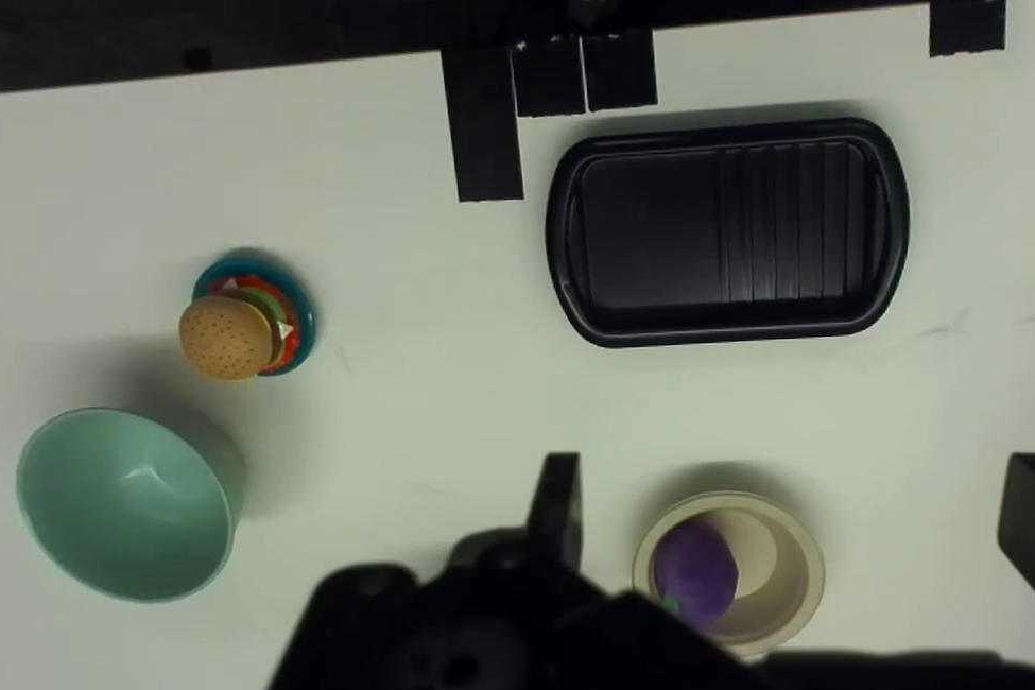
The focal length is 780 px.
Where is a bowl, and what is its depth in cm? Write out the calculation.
Pixel: (128, 502)
Edge pixels: (96, 589), (152, 421)
Size in pixels = √((152 - 96)² + (589 - 421)²) = 177 px
True size ≈ 14.8 cm
Distance from the camera = focal length × true size / size in pixels = 780 × 14.8 / 177 = 65.2 cm
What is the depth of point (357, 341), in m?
0.63
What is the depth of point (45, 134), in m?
0.59
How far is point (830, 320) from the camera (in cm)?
57.8
